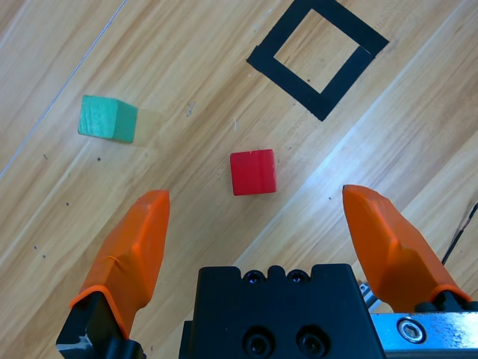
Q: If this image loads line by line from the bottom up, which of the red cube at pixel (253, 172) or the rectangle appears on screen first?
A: the red cube
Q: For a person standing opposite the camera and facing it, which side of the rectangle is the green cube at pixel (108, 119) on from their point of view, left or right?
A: right
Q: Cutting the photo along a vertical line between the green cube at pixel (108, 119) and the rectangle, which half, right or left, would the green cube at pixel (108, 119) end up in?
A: left
